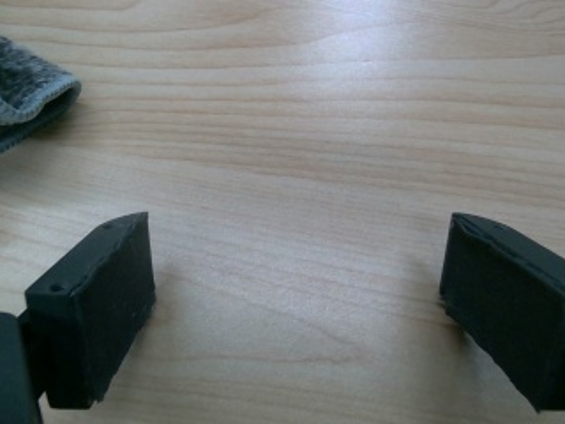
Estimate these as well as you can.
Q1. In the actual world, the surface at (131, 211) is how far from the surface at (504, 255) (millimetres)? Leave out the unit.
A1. 97

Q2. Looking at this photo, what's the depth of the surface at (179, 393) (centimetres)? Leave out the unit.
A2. 9.0

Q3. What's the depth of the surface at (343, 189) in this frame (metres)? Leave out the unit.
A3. 0.120

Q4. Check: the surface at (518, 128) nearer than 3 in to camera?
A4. no

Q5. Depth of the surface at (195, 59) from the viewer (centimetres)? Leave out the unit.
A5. 14.7

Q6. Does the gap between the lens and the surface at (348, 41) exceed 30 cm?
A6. no

